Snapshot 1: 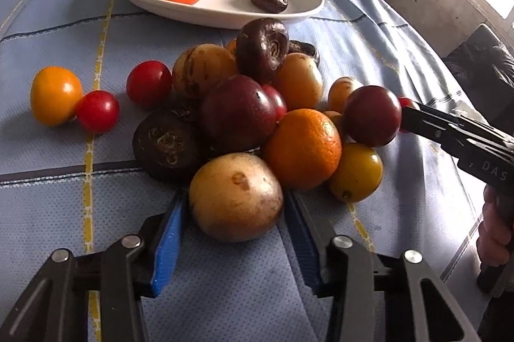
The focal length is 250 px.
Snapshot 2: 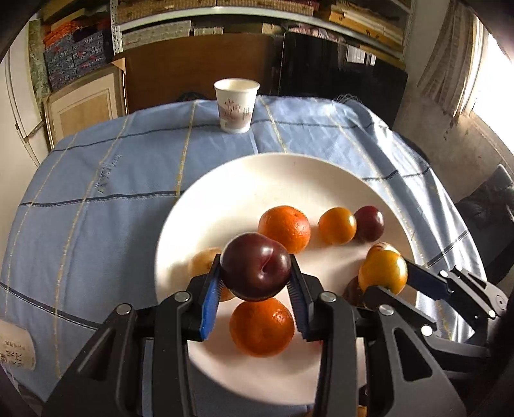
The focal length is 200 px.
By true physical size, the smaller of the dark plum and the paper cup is the dark plum.
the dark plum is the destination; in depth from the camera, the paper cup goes closer
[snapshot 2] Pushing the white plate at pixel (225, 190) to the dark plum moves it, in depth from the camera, closer
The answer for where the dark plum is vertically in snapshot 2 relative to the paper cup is down.
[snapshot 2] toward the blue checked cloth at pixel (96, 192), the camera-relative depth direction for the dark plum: farther
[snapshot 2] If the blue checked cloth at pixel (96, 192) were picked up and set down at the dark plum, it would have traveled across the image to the right.
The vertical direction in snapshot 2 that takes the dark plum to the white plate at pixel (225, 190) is up.
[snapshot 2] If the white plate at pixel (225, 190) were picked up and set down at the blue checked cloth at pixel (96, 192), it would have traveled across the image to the left.
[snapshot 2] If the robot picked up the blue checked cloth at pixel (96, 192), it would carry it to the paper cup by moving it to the right in the frame.
